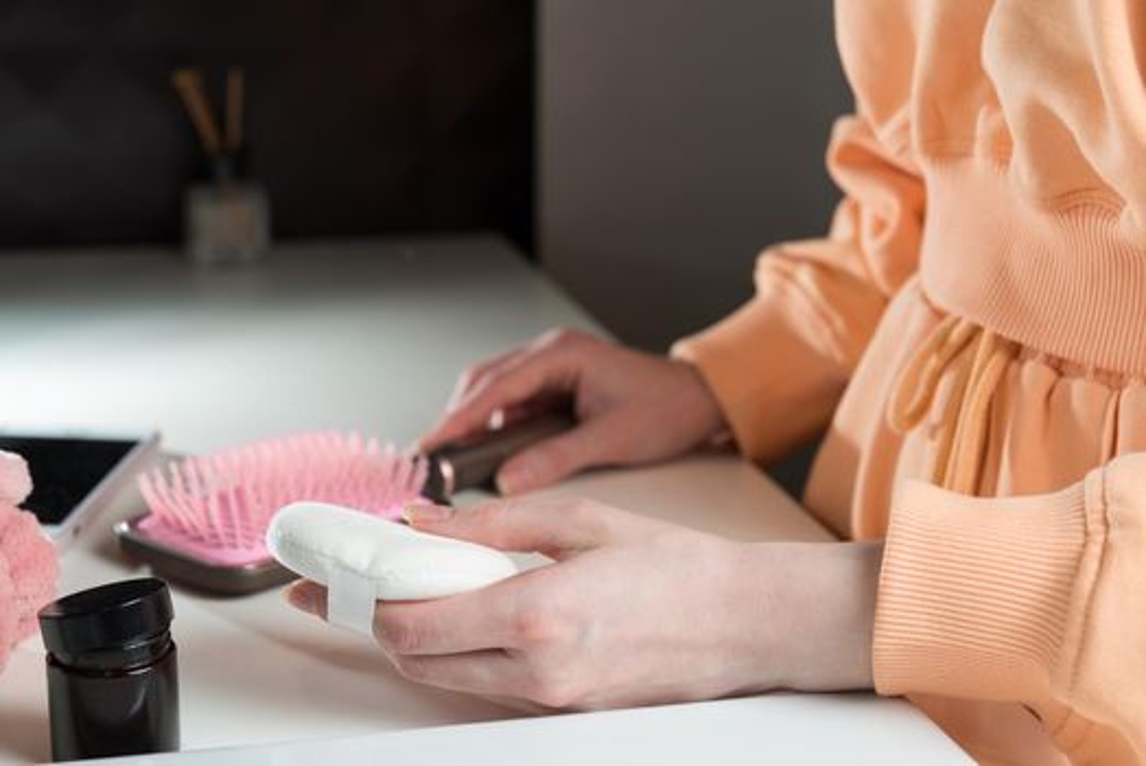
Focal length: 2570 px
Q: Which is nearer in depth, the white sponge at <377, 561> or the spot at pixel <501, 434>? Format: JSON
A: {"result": "white sponge at <377, 561>"}
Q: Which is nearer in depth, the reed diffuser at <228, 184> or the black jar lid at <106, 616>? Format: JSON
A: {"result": "black jar lid"}
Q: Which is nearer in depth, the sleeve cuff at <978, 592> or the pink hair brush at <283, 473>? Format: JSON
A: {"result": "sleeve cuff"}
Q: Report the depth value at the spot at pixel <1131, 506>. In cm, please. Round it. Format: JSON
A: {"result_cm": 93}
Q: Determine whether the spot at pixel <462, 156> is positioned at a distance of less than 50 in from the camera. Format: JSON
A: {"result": false}
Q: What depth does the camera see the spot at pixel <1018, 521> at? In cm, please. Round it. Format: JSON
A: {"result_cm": 96}
